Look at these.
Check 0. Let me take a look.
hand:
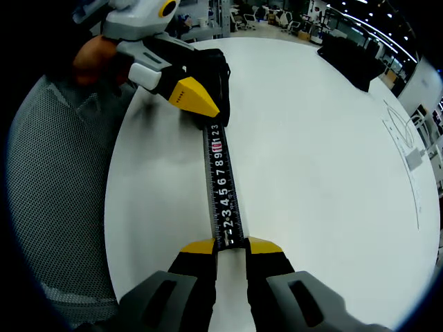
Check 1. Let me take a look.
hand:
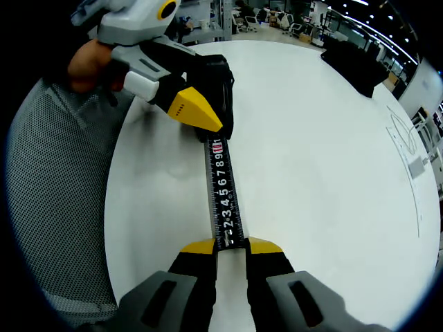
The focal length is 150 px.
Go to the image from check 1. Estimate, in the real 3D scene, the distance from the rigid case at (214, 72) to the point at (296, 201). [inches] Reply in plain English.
Looks like 6 in.
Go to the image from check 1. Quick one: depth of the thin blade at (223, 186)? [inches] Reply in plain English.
The camera is 5 in from the thin blade at (223, 186).
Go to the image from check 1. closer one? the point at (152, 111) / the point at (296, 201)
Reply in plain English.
The point at (296, 201) is closer.
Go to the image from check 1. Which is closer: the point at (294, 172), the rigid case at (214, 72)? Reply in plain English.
The rigid case at (214, 72) is in front.
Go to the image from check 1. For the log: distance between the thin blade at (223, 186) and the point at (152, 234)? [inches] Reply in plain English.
Just about 4 in.
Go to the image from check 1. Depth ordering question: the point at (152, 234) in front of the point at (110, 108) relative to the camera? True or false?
True.
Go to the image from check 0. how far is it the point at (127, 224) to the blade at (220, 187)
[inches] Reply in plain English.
Best guess: 5 in.
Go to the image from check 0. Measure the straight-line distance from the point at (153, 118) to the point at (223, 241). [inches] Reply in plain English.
I'd say 8 in.
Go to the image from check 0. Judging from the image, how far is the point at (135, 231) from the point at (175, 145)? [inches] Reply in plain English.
~4 in
